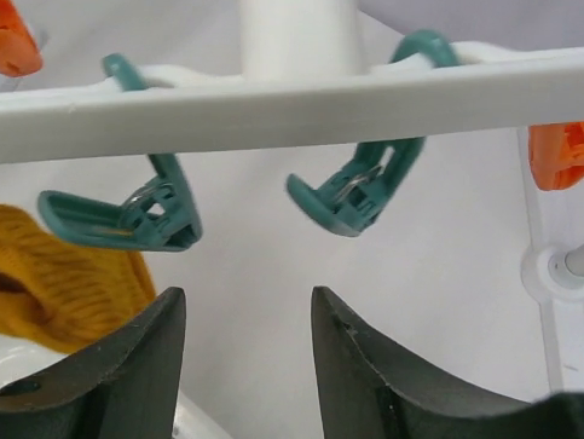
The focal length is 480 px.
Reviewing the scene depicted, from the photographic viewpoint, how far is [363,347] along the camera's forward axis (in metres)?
0.096

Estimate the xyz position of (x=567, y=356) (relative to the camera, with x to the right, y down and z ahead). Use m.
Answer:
(0.242, 0.121, 0.428)

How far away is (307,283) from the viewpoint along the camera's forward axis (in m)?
0.448

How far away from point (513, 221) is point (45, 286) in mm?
463

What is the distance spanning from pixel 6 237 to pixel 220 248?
0.986ft

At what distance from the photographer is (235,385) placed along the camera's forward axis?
0.402m

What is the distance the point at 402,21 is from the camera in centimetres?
59.5

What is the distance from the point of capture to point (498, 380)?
42.9 cm

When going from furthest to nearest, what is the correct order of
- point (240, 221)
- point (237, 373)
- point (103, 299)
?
point (240, 221)
point (237, 373)
point (103, 299)

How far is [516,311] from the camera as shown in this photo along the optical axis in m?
0.459

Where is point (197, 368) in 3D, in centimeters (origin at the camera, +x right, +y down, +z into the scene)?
(-8.2, 12.9, 40.4)

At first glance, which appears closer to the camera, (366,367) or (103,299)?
(366,367)

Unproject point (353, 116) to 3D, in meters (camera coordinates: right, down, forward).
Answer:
(0.014, -0.023, 0.107)

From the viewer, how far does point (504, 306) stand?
460 millimetres

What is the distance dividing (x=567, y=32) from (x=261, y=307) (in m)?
0.409

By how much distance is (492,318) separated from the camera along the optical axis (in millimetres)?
454

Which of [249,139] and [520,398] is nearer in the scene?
[249,139]

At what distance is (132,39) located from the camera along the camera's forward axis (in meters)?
0.556

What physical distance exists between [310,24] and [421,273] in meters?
0.388

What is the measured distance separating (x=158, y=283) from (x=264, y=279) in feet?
0.322

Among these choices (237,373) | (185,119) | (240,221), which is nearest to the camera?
(185,119)

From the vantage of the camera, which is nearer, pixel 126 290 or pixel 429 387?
pixel 429 387

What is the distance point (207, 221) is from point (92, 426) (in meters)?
0.410
